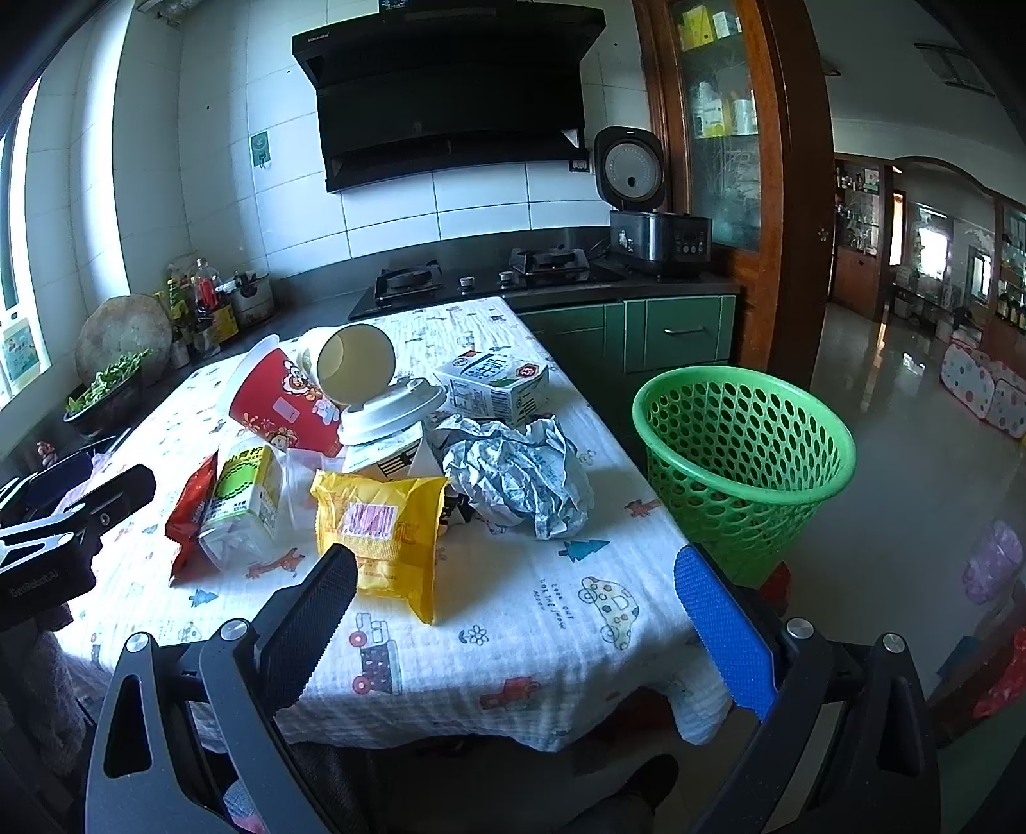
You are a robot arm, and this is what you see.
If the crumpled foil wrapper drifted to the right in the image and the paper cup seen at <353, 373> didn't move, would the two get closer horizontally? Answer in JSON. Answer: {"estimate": "no"}
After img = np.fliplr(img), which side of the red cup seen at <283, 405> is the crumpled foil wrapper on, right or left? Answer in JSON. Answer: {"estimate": "left"}
